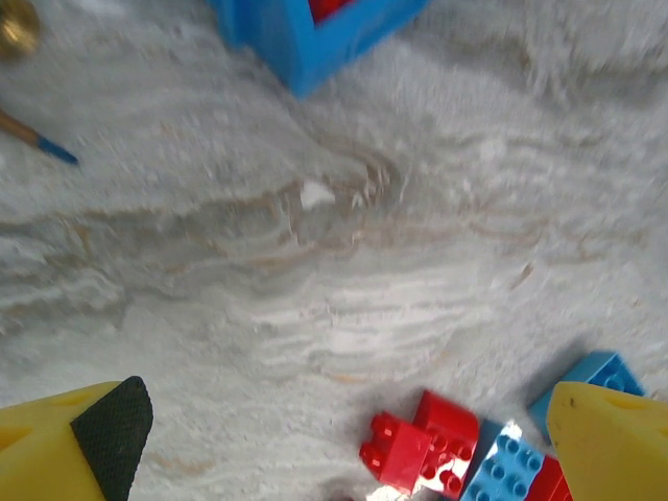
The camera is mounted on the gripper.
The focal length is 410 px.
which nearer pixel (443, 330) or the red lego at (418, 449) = red lego at (418, 449)
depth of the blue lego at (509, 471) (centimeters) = 22.8
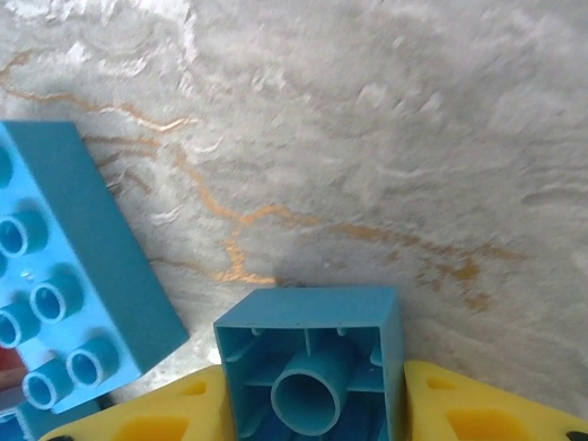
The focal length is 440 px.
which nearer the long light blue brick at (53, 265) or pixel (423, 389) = pixel (423, 389)
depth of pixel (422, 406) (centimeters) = 7.3
